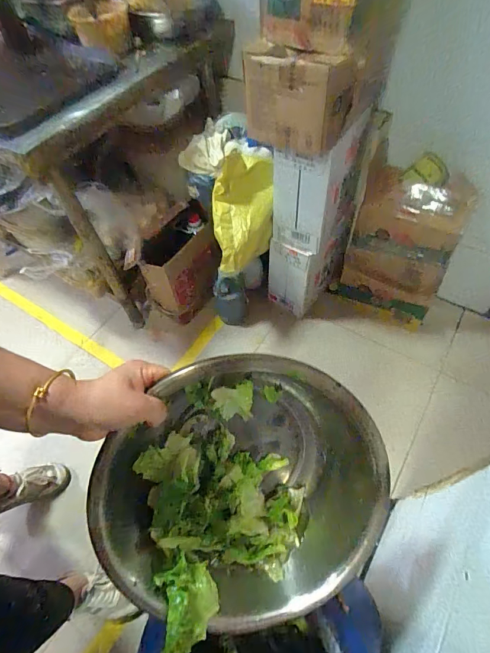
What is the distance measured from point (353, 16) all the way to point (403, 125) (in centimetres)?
39.0

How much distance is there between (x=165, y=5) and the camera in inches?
38.33

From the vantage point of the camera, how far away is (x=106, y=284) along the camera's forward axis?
1242 mm

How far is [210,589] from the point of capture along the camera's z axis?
1.535 feet

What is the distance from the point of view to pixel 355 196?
1182 millimetres

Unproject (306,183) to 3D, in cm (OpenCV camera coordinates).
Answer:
(16.9, -39.0, 98.2)

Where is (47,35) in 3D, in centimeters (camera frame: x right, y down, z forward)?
(-55.7, -81.8, 101.3)

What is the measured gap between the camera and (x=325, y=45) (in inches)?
27.83

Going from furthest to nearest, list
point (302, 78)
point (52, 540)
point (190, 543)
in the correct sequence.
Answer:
1. point (52, 540)
2. point (302, 78)
3. point (190, 543)

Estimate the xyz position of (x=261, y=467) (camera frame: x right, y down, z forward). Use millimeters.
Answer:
(25, 214, 547)

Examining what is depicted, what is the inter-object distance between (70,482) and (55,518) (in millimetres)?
111

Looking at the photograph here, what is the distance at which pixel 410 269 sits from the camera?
1182 millimetres

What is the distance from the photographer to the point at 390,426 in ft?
3.976

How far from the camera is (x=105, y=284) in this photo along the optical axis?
4.076 ft

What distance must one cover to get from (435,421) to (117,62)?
55.89 inches

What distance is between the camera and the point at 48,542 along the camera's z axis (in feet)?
3.384

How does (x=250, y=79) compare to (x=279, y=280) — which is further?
(x=279, y=280)

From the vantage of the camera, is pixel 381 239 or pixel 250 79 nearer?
pixel 250 79

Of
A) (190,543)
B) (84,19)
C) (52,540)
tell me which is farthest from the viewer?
(52,540)

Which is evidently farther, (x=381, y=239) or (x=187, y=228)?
(x=187, y=228)

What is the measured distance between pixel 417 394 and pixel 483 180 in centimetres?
70.5

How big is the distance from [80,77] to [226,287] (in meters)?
0.744

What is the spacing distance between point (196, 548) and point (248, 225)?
830 millimetres
